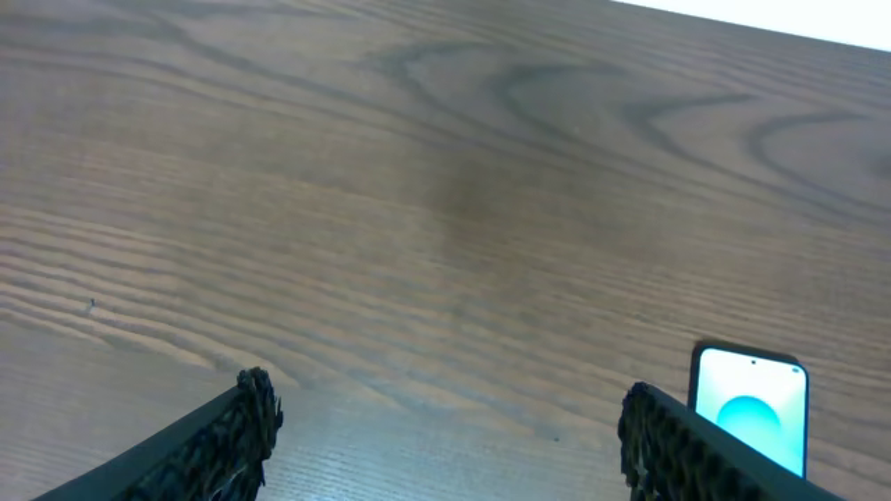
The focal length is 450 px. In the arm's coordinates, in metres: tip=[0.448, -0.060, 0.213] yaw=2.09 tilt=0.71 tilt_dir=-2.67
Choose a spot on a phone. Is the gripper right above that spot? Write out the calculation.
Phone: pixel (749, 384)
Where the gripper would land: (433, 380)
Offset right in the image ≈ 0.212 m
Offset up in the image ≈ -0.002 m
Image right, in the arm's axes = (cos(yaw), sin(yaw)) = (cos(2.09), sin(2.09)) = (-0.496, 0.868)
Image up, in the arm's axes = (-sin(yaw), cos(yaw)) = (-0.868, -0.496)
Move = offset right · image right + offset up · image up = 0.212 · (-0.496, 0.868) + (-0.002) · (-0.868, -0.496) = (-0.103, 0.185) m
Goal = tip + move = (0.448, -0.060) + (-0.103, 0.185) = (0.345, 0.125) m
Length of the move = √((-0.103)² + 0.185²) = 0.212 m
Lined up (within 0.02 m)? 0.212 ≥ 0.02, so no
